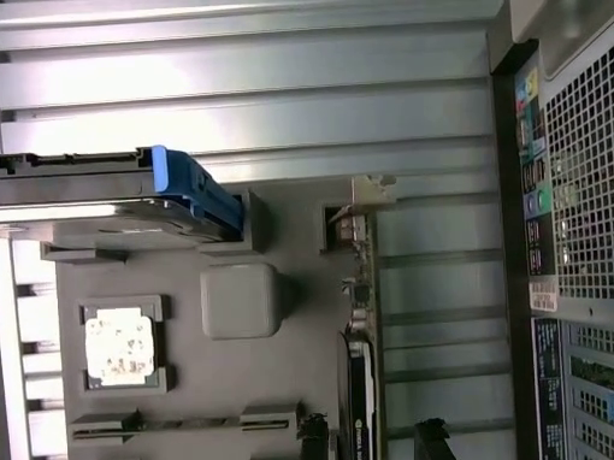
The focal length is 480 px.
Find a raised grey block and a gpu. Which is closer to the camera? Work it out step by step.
Raised grey block: pixel (241, 299), depth ~ 18.0 cm
Gpu: pixel (359, 410), depth ~ 24.7 cm
Comparison: 18.0 < 24.7
Closer to the camera: raised grey block
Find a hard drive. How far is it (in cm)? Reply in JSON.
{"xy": [94, 193], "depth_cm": 17.0}
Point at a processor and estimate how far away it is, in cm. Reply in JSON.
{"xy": [120, 346], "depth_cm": 30.4}
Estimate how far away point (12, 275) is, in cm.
32.3
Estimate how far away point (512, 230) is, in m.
0.309
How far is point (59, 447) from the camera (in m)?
0.326
